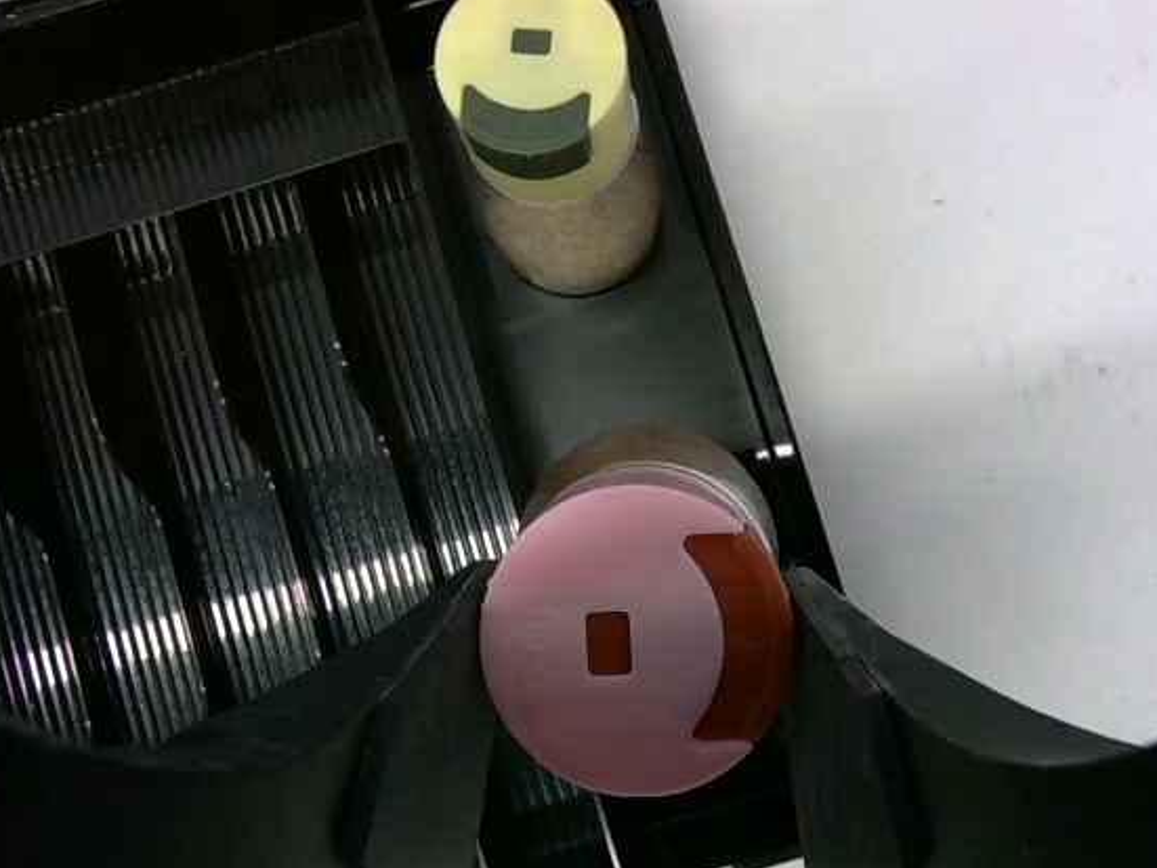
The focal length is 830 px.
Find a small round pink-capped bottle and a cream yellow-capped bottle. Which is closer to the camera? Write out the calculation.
Small round pink-capped bottle: pixel (637, 621), depth ≈ 12.0 cm
Cream yellow-capped bottle: pixel (530, 49), depth ≈ 19.7 cm
Comparison: 12.0 < 19.7
Answer: small round pink-capped bottle
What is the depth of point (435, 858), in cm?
10.4
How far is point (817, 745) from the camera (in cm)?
11.1
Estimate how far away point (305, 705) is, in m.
0.083
